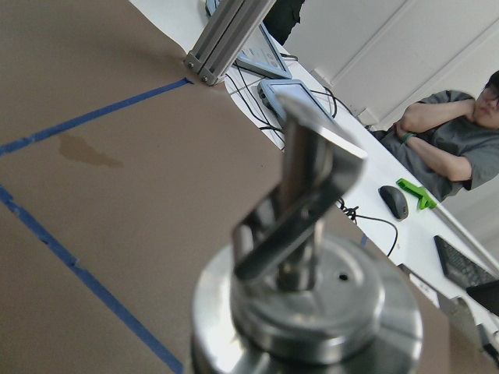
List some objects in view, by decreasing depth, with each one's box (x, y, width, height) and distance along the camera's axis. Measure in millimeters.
1. bright green plastic tool: [397, 178, 40, 32], 1139 mm
2. blue gray tablet device: [205, 0, 87, 79], 1007 mm
3. black keyboard: [434, 235, 62, 54], 993 mm
4. black computer mouse: [378, 185, 31, 35], 993 mm
5. blue gray tablet device: [258, 79, 76, 46], 916 mm
6. aluminum extrusion post: [185, 0, 90, 86], 552 mm

